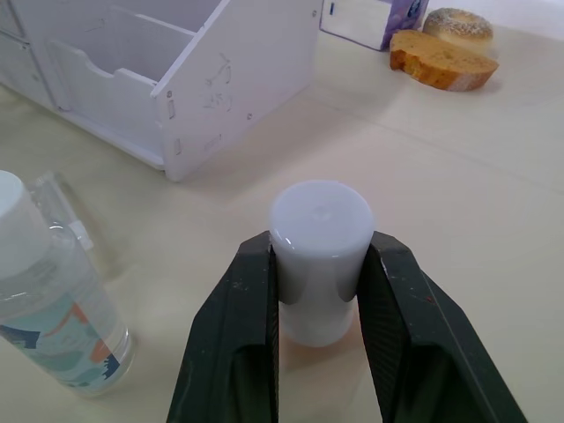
estimated 3D distance, the point at (x=265, y=238) to the point at (x=40, y=168) (centimeters):
22.0
the point at (x=95, y=322)/the point at (x=40, y=168) farther from lens:
point at (x=40, y=168)
distance camera to the point at (x=308, y=337) (centimeters):
10.2
more remote of the point at (x=341, y=221) and the point at (x=383, y=18):
point at (x=383, y=18)
